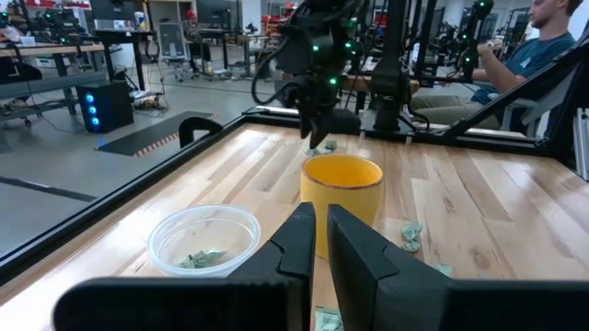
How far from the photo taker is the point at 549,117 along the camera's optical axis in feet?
2.15

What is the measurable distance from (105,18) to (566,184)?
12.629 ft

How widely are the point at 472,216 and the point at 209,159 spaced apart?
1.509 feet

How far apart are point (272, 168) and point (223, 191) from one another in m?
0.12

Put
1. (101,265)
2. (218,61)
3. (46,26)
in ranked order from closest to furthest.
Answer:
(101,265) → (46,26) → (218,61)

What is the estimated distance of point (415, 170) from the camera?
562 millimetres

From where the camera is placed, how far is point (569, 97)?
0.59m

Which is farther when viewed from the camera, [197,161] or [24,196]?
[24,196]

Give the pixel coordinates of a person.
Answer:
(539,41)

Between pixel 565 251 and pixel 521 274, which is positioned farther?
pixel 565 251

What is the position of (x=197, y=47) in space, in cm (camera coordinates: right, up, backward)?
(-154.9, 188.4, -461.9)

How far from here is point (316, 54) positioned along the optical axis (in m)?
0.40

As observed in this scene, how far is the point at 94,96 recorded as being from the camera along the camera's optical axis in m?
2.93

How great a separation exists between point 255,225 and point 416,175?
360 millimetres

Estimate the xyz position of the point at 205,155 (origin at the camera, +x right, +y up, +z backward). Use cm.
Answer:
(-18.2, 2.5, -59.5)

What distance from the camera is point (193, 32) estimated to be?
444.6 cm

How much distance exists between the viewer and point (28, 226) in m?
1.70

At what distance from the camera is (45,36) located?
2772 millimetres
